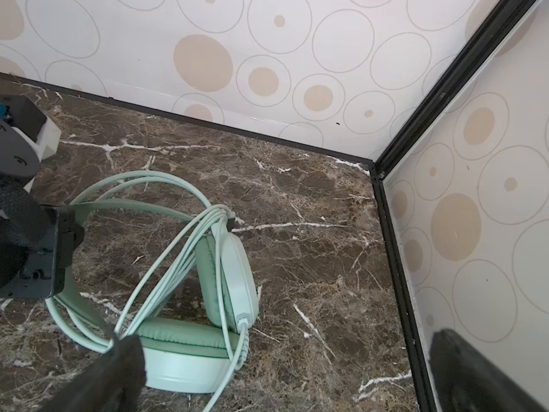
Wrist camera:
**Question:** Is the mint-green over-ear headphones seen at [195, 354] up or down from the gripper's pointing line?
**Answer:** down

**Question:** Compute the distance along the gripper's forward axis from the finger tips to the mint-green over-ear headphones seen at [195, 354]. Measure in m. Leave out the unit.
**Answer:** 0.107

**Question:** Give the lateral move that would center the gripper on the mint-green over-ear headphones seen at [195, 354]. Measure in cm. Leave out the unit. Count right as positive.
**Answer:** -8.2

